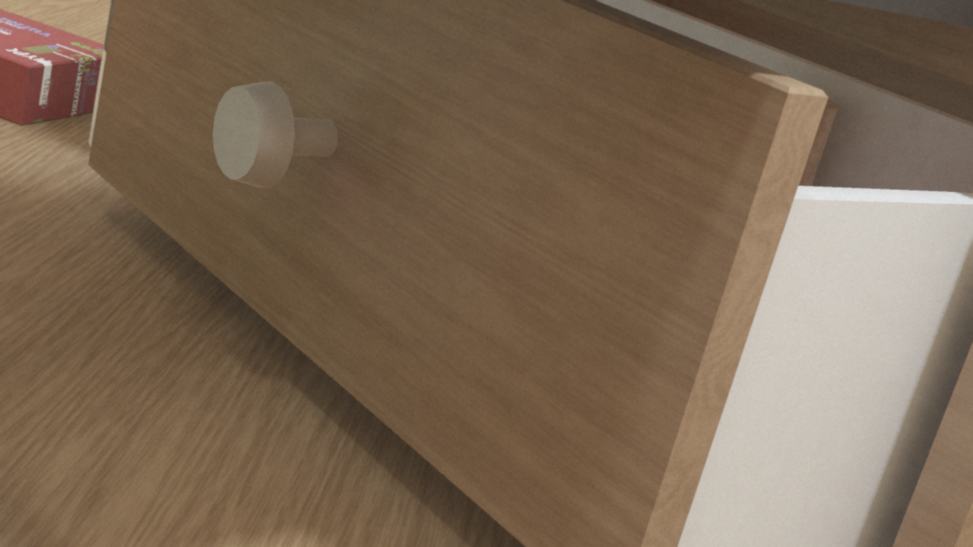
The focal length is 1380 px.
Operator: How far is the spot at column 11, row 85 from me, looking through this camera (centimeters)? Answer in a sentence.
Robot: The spot at column 11, row 85 sits about 56.4 cm away.
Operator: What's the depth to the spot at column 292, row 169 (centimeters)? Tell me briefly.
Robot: About 38.5 cm from the camera.
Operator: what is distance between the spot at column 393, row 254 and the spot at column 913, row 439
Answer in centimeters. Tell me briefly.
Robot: 13.7 cm or so.
